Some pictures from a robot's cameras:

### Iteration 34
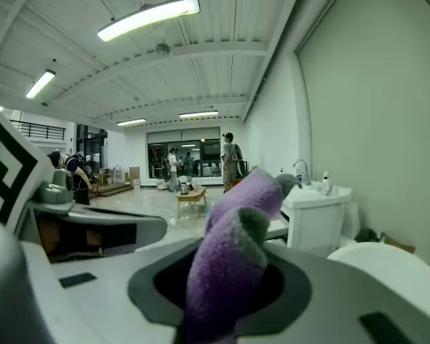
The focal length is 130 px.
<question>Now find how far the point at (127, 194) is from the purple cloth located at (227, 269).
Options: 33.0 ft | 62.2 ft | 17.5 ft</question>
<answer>17.5 ft</answer>
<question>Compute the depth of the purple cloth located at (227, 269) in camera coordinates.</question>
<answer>0.2 ft</answer>

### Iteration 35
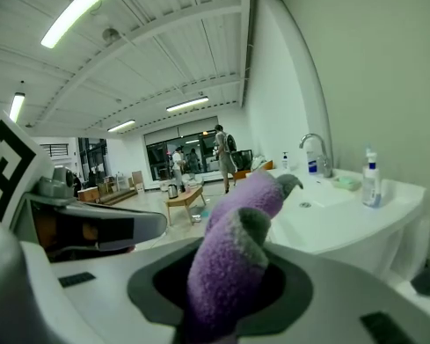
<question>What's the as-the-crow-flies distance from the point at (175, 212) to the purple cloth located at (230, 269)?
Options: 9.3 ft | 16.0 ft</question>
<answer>9.3 ft</answer>
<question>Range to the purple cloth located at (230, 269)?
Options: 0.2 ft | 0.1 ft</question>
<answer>0.2 ft</answer>
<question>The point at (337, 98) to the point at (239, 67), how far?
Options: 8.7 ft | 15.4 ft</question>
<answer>8.7 ft</answer>
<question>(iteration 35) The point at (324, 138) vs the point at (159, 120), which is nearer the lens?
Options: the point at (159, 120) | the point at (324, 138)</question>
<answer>the point at (324, 138)</answer>

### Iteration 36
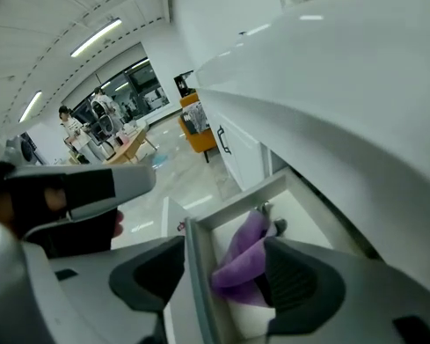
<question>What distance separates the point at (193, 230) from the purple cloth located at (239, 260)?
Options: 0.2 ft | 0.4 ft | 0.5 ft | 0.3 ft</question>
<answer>0.4 ft</answer>
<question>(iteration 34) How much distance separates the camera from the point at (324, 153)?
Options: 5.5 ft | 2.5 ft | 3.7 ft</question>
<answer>3.7 ft</answer>
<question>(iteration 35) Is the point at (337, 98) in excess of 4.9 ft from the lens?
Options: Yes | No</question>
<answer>No</answer>

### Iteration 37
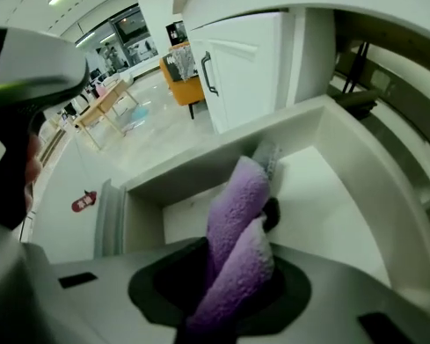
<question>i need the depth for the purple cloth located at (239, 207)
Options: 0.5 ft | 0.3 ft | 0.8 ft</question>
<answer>0.3 ft</answer>
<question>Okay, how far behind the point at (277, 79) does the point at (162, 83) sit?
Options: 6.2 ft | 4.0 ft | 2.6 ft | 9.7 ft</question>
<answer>6.2 ft</answer>
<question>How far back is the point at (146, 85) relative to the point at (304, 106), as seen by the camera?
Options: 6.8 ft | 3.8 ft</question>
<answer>6.8 ft</answer>
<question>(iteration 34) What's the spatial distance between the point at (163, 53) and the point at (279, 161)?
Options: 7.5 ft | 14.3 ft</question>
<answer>7.5 ft</answer>
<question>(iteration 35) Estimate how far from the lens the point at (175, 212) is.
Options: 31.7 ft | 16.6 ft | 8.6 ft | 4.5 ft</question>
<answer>8.6 ft</answer>
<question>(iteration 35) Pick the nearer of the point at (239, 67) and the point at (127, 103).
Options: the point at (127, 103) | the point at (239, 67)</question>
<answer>the point at (239, 67)</answer>
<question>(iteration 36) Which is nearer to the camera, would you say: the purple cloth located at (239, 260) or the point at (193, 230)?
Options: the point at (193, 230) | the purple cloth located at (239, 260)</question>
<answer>the purple cloth located at (239, 260)</answer>
